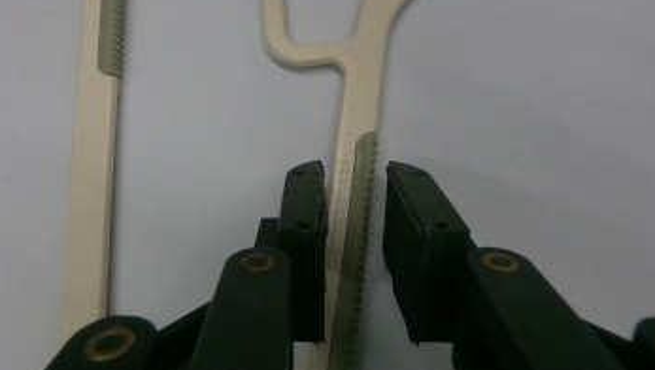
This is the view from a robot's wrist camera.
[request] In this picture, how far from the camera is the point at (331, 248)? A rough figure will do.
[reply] Approximately 9 cm
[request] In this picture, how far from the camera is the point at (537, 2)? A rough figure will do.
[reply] Approximately 12 cm
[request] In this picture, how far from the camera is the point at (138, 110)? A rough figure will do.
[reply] Approximately 12 cm
